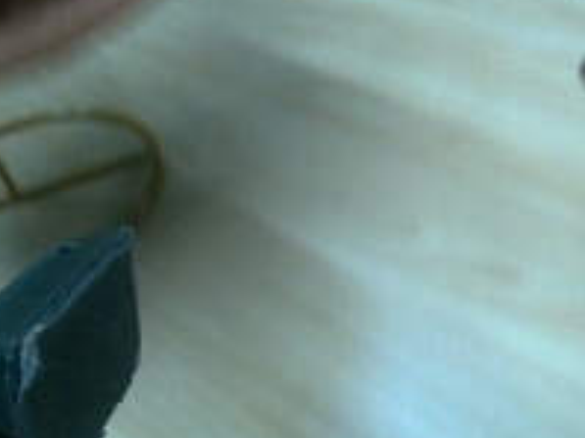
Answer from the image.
How far away from the viewer does point column 166, row 130 sit?
Answer: 379 mm.
Which is closer to where the photo was taken from, point column 195, row 354 or point column 192, row 133?
Answer: Point column 195, row 354.
How far into the scene is point column 277, row 360, counting from the camera?
Answer: 248 mm.
If I'm looking through this camera, how far away is point column 136, row 127?
Answer: 383 mm.
How far does the camera sit from point column 360, row 271?
Answer: 274 mm.
